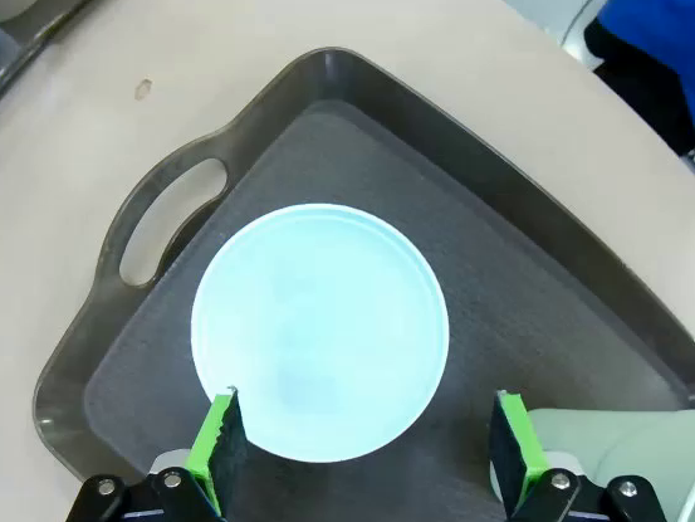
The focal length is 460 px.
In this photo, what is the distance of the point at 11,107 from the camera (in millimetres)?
257

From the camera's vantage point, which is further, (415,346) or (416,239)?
(416,239)

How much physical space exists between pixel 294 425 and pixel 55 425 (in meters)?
0.14

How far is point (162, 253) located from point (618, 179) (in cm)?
31.6

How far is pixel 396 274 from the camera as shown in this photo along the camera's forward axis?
0.20m

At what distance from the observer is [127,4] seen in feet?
0.93

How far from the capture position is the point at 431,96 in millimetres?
289

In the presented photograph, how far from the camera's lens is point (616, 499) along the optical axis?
3.09 inches

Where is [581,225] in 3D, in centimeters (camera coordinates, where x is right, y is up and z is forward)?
(14.0, 2.3, 25.0)

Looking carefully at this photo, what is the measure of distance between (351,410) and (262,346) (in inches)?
1.86

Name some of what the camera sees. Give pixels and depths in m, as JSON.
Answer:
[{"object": "pale green cup", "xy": [620, 442], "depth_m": 0.139}]

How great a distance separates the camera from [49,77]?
264mm

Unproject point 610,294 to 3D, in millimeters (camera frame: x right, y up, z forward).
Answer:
(171, -20, 262)

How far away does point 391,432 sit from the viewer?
0.19 m

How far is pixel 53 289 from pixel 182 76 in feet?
0.52

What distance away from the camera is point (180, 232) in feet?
0.82

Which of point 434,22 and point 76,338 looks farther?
point 434,22

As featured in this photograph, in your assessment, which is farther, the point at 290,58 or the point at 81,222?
the point at 290,58
